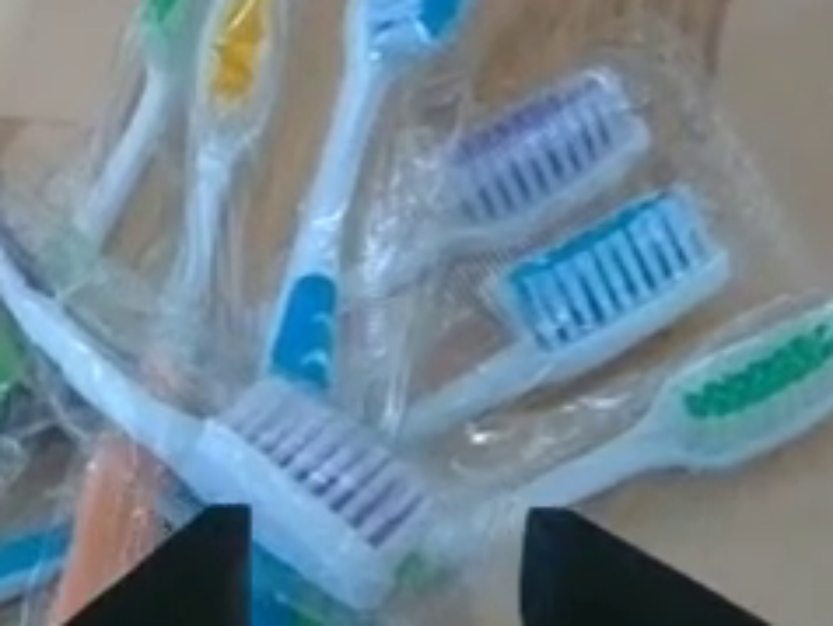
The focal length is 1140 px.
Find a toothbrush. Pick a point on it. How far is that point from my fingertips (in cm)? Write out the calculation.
Where the fingertips would meet: at (393, 551), depth ~ 10.9 cm
Toothbrush: at (624, 278), depth ~ 15.3 cm
Ahead = object depth - fingertip depth = 15.3 - 10.9 = 4.4 cm
Right of the fingertips ~ 3.6 cm
Down from the fingertips ~ -2.9 cm
Distance = sqrt(ahead**2 + right**2 + down**2) = sqrt(4.4**2 + 3.6**2 + (-2.9)**2) = 6.4 cm
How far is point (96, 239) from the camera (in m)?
0.192
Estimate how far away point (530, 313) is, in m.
0.156
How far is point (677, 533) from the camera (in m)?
0.146
